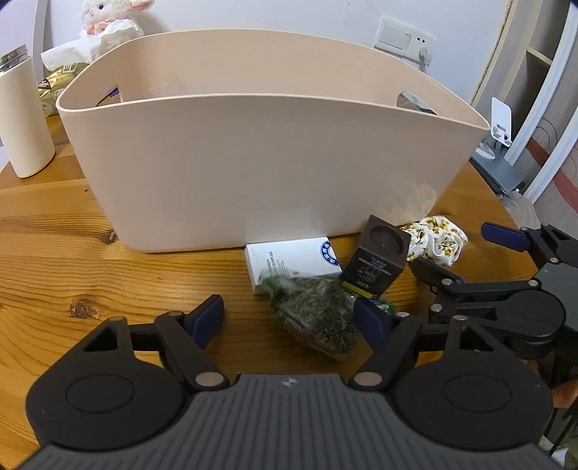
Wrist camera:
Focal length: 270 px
Input: Find the distance between pixel (274, 73) and the camera. [inches]
Output: 10.4
Input: distance from camera to pixel (318, 189), in inches?
Output: 5.9
Input: If I'm looking through this camera, how far away is pixel (466, 62), in inches?
Output: 20.5
Input: From this vantage point, how far off is pixel (335, 245), in inches?
Output: 8.0
Input: Between pixel (318, 189) and pixel (274, 73), what's the distance, in inches?
Output: 7.7
Input: Which is nearer to us in this shot, pixel (292, 83) or pixel (146, 356)?
Output: pixel (146, 356)
Input: Camera-to-pixel (513, 300) range, in inches?
Output: 4.4
Input: Distance between pixel (466, 62) and pixel (292, 83) please
[inches]
Output: 25.2
